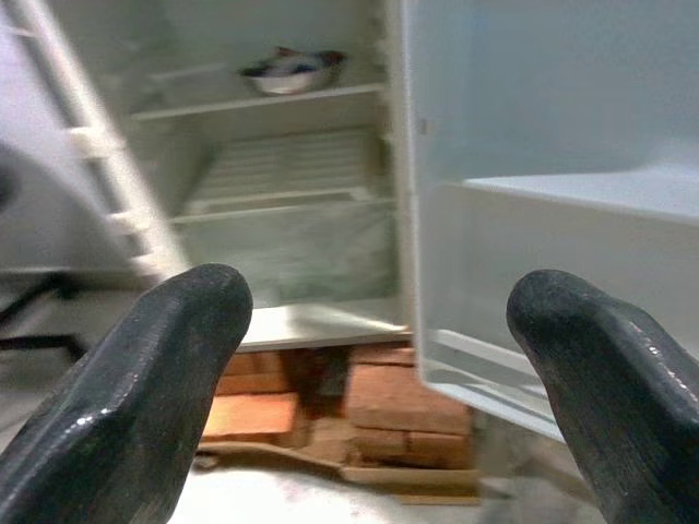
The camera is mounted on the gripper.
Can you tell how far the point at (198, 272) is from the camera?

approx. 8.8 centimetres

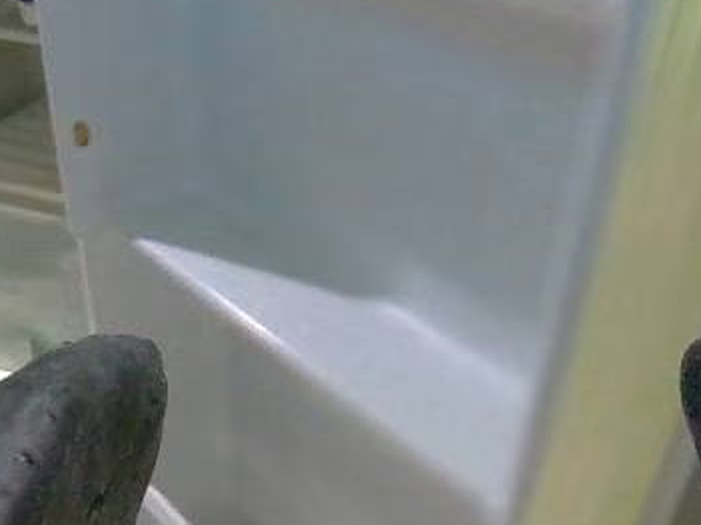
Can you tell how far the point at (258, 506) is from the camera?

approx. 52.5 centimetres

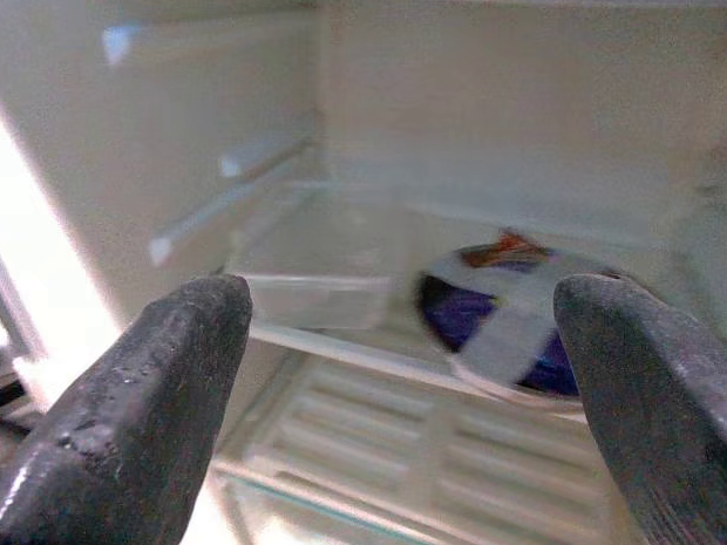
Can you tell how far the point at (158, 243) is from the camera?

approx. 31.2 centimetres

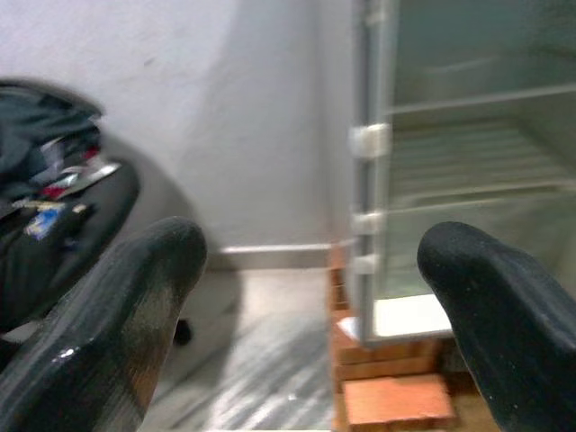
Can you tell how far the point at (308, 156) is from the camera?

approx. 95.2 centimetres

